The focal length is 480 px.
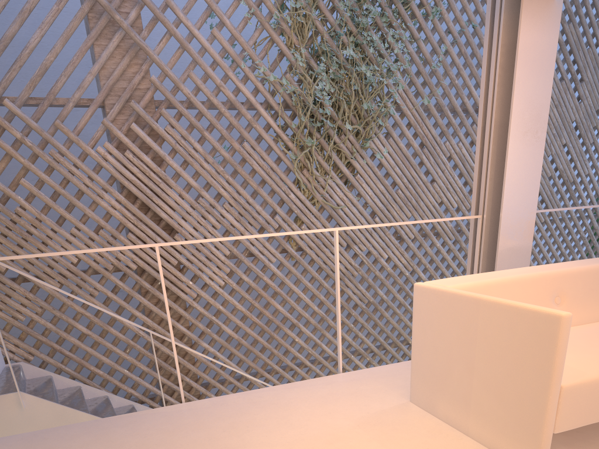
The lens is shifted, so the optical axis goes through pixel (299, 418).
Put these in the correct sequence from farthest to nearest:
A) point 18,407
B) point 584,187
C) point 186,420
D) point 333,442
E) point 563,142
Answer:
1. point 584,187
2. point 563,142
3. point 18,407
4. point 186,420
5. point 333,442

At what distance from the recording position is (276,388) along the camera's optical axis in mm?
1624

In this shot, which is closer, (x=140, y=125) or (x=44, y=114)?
(x=140, y=125)

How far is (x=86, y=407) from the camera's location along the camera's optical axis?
92.1 inches

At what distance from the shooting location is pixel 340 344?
1693 mm

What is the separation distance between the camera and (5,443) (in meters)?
1.36

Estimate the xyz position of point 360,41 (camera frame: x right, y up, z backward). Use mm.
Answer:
(344, 2143, -2736)

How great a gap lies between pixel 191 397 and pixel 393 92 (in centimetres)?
216

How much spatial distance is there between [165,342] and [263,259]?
0.78 metres

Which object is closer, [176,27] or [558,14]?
[558,14]

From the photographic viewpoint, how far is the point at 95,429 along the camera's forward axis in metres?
1.40

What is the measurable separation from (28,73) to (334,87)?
2.21m

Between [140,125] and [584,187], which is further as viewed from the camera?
[584,187]

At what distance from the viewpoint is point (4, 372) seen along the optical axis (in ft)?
7.76

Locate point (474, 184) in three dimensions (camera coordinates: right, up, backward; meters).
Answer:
(0.62, 0.83, -1.71)

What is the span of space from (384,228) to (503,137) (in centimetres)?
165

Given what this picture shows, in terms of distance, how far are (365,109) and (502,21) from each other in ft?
5.41

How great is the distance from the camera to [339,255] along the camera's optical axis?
3136mm

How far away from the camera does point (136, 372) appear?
4.33 metres

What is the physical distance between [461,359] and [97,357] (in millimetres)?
2137

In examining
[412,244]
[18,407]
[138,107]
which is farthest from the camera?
[412,244]

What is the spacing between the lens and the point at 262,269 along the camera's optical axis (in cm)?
300

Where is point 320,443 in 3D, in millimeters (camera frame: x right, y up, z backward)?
(55, -65, -1234)
